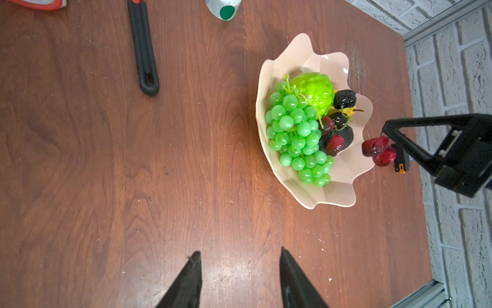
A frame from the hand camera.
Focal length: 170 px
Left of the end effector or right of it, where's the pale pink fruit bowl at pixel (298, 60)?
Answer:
Right.
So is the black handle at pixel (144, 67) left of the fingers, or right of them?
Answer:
Left.
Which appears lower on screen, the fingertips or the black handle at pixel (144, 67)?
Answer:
The fingertips.
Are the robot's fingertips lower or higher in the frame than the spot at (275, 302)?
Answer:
Higher.
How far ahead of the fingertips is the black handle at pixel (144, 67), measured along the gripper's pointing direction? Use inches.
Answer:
Around 6.9 inches.
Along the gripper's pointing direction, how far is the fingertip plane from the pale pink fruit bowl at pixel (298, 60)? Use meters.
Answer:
Around 0.257 meters.
